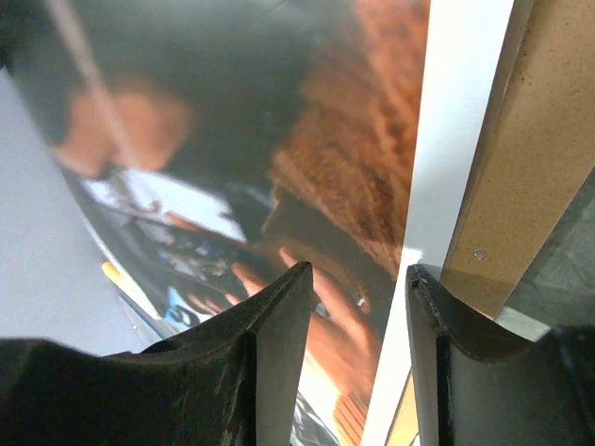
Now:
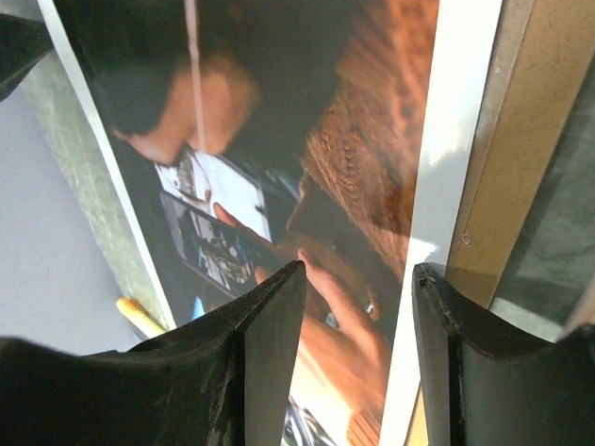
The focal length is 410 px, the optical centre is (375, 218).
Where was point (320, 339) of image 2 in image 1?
[324, 330]
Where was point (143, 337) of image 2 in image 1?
[129, 300]
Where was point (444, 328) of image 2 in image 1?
on the gripper
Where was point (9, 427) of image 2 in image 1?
on the gripper
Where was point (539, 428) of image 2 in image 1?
on the gripper
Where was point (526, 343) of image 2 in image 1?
on the gripper
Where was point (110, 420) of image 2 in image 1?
on the gripper
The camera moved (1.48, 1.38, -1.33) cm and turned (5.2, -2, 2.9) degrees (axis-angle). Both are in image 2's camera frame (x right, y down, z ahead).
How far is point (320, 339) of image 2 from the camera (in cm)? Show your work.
Match in image 1: (324, 330)
Lens distortion: small
Without the rotation = (324, 330) rotated by (-5.2, 2, -2.9) degrees = (344, 373)
Parallax in y = 373 − 339 = 34 px
Pixels from centre = 373 − 218 = 155 px
Depth = (focal length × move down − pixels from centre × move ahead) / parallax = (410 × 1.38 − 155 × (-1.33)) / 34 = (565.8 − (-206.15)) / 34 = 771.95 / 34 = 22.7 cm
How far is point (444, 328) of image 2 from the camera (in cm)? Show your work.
Match in image 1: it moves with the camera, so can't triangulate
Depth by eye ≈ 8.5 cm
